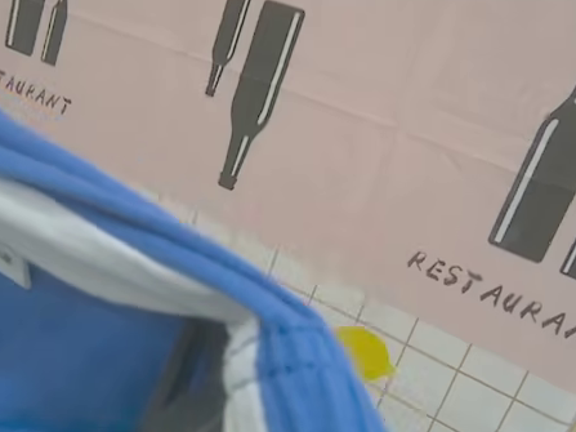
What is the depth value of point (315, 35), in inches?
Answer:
23.7 in
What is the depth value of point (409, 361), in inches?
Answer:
23.1 in
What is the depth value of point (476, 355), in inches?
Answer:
22.2 in
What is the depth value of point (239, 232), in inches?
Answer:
25.5 in
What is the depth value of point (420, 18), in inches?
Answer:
22.2 in
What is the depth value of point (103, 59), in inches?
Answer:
27.4 in
